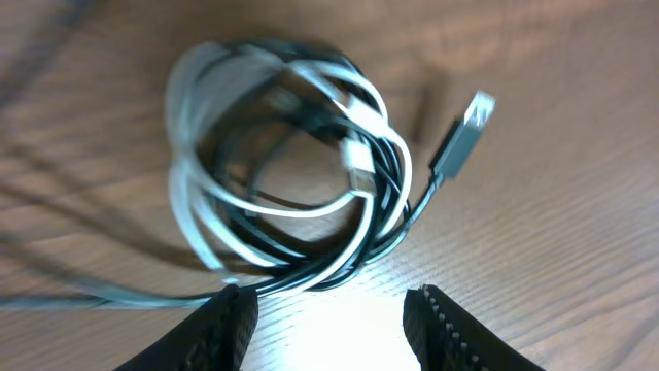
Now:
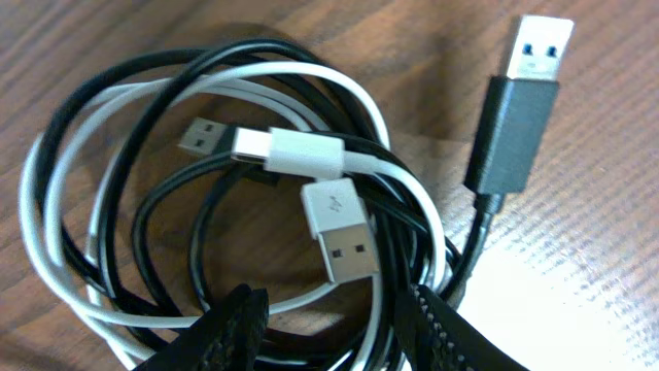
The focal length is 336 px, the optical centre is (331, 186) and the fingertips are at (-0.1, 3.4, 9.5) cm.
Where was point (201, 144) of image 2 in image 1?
[287, 104]
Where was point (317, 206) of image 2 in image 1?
[351, 151]
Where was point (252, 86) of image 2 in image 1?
[325, 80]
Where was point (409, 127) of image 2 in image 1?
[400, 131]
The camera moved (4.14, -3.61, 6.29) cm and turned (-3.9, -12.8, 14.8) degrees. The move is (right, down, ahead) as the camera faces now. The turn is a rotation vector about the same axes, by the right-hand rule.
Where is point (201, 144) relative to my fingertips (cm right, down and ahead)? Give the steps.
In image 1: (287, 104)
Lens distortion: small
Corrected for the turn = (287, 104) rotated by (3.9, 12.8, -14.8) degrees = (339, 85)
Shift in x = 339 - 201 = 138 px
Pixels from centre = 339 - 331 = 8 px
Depth = (focal length · move right - pixels from centre · move ahead) / shift = (336 · 4.14 - 8 · 6.29) / 138 = (1391.04 - 50.32) / 138 = 1340.72 / 138 = 9.7 cm
Right of the camera = (x - centre x) · depth / focal length = (201 - 331) · 9.7 / 336 = -3.8 cm
Down from the camera = (y - centre y) · depth / focal length = (144 - 186) · 9.7 / 336 = -1.2 cm
From the fingertips = (right, down, depth) - fingertips = (-3.8, -1.2, 9.7) - (-0.1, 3.4, 9.5) = (-3.7, -4.6, 0.2) cm
Between the fingers? no
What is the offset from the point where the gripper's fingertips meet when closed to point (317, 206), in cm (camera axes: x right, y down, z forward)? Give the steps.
In image 1: (351, 151)
Lens distortion: small
Corrected for the turn = (351, 151) rotated by (3.9, 12.8, -14.8) degrees = (415, 112)
Shift in x = 415 - 317 = 98 px
Pixels from centre = 415 - 331 = 84 px
Depth = (focal length · move right - pixels from centre · move ahead) / shift = (336 · 4.14 - 84 · 6.29) / 98 = (1391.04 - 528.36) / 98 = 862.68 / 98 = 8.8 cm
Right of the camera = (x - centre x) · depth / focal length = (317 - 331) · 8.8 / 336 = -0.4 cm
Down from the camera = (y - centre y) · depth / focal length = (206 - 186) · 8.8 / 336 = 0.5 cm
From the fingertips = (right, down, depth) - fingertips = (-0.4, 0.5, 8.8) - (-0.1, 3.4, 9.5) = (-0.3, -2.9, -0.7) cm
Between the fingers? no
